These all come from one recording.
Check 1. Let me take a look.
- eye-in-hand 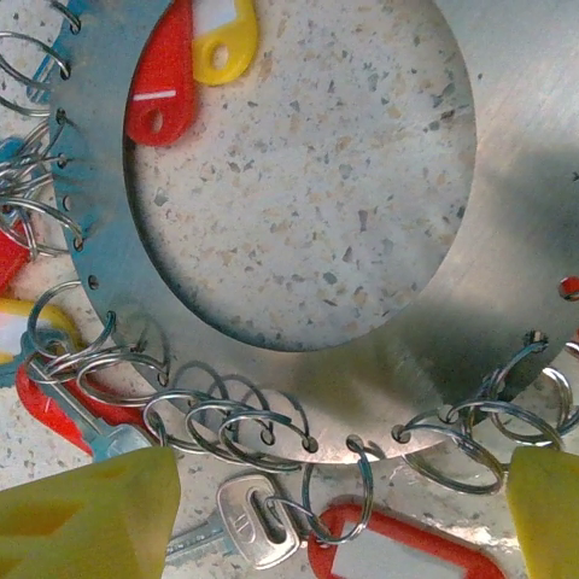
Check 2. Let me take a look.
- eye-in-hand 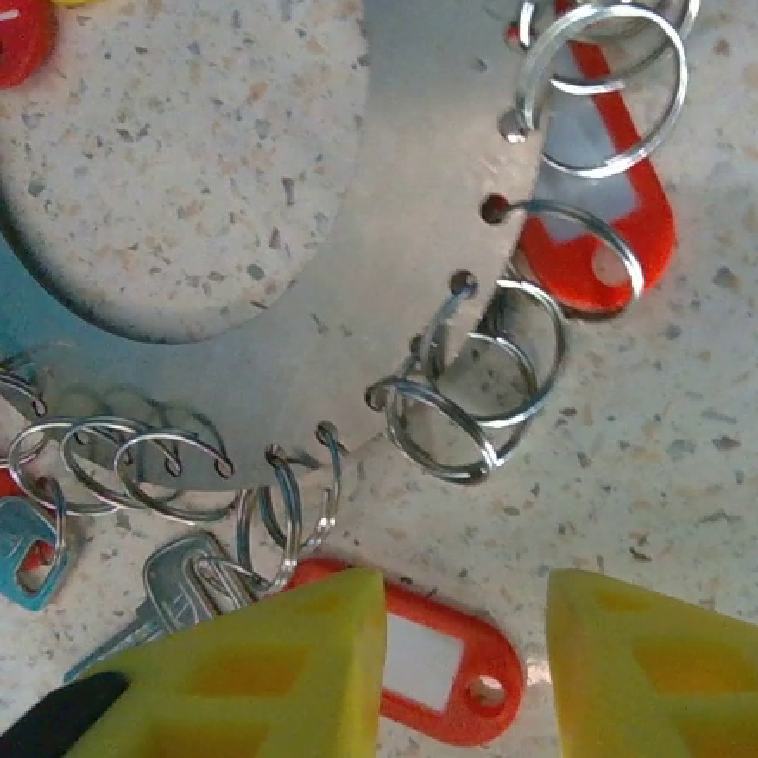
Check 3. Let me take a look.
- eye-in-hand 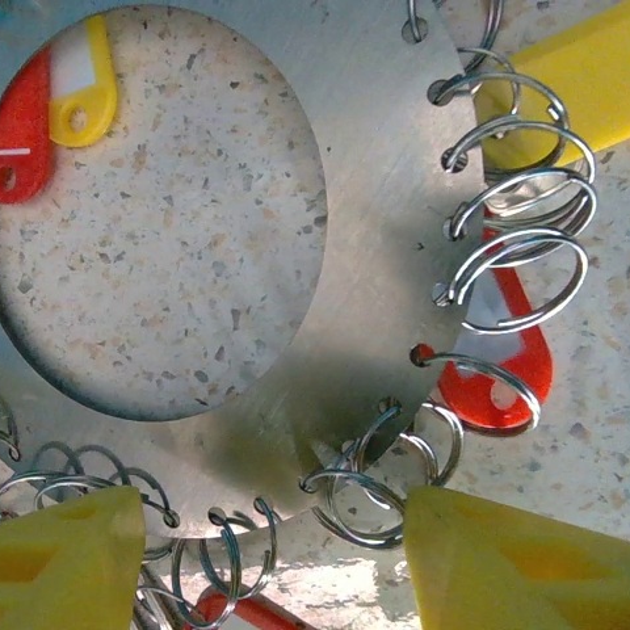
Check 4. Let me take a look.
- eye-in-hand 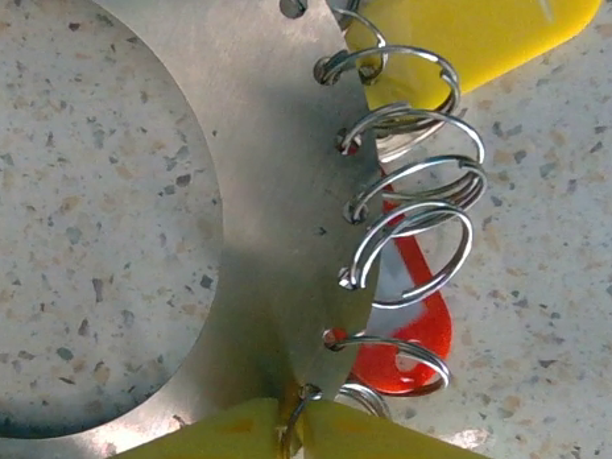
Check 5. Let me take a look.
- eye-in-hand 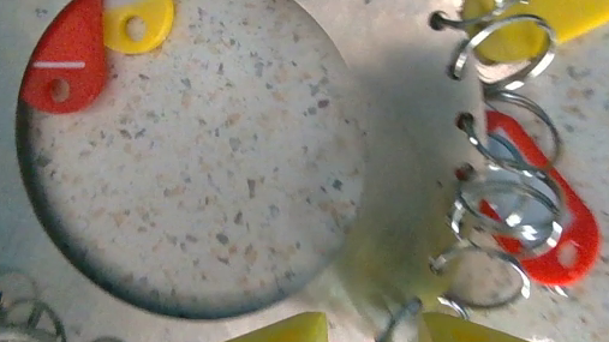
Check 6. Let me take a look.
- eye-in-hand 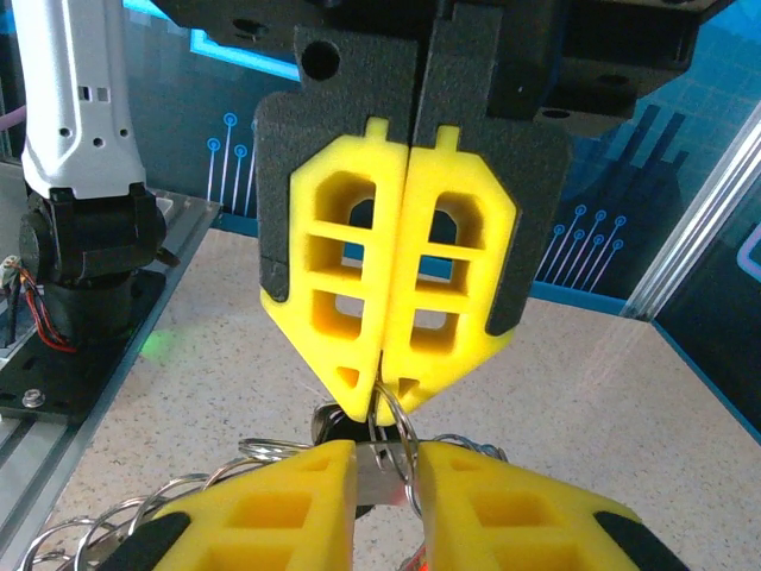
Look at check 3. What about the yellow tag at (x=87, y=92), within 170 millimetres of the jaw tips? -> yes
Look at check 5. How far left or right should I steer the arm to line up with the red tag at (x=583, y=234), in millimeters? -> 52 millimetres to the right
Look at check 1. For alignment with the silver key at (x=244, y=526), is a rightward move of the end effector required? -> no
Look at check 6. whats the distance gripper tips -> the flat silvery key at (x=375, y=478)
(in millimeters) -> roughly 15 millimetres
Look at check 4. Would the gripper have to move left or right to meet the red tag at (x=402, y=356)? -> right
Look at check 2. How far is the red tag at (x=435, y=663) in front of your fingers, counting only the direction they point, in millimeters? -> roughly 14 millimetres
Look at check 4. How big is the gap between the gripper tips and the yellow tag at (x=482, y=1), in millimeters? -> roughly 82 millimetres
